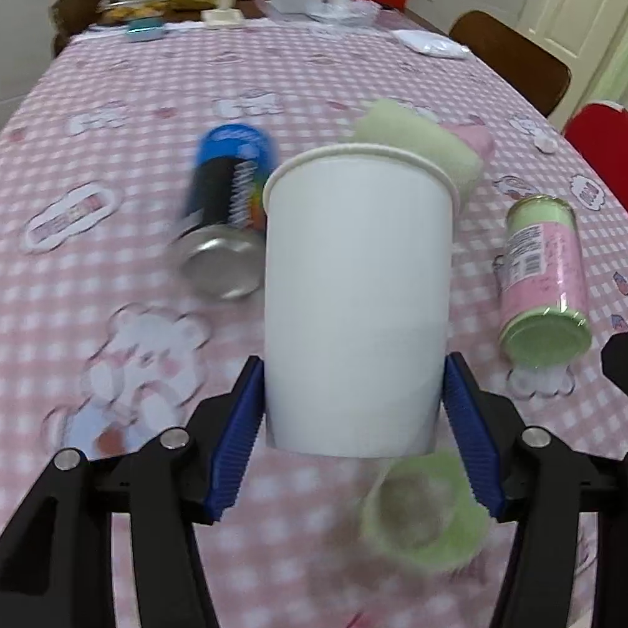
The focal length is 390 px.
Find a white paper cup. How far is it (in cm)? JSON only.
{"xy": [361, 218], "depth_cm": 10.6}
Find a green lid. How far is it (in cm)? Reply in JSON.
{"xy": [541, 337], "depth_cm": 22.8}
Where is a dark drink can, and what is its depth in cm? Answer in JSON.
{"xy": [219, 244], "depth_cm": 19.7}
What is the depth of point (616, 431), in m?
0.236
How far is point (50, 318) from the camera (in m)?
0.195
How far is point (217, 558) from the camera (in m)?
0.143
